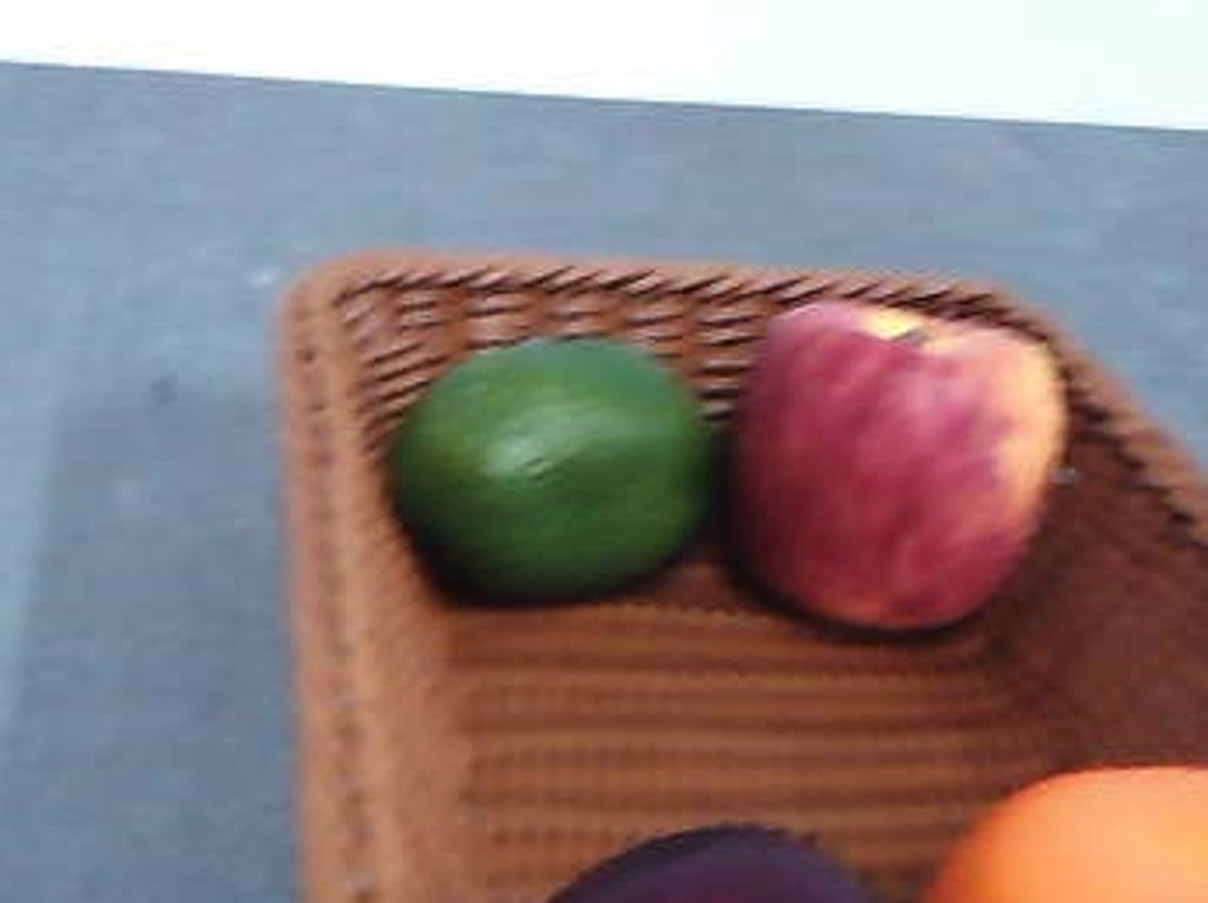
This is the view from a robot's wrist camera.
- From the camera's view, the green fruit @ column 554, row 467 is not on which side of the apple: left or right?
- Right.
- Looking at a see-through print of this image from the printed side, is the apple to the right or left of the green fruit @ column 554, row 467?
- Right.
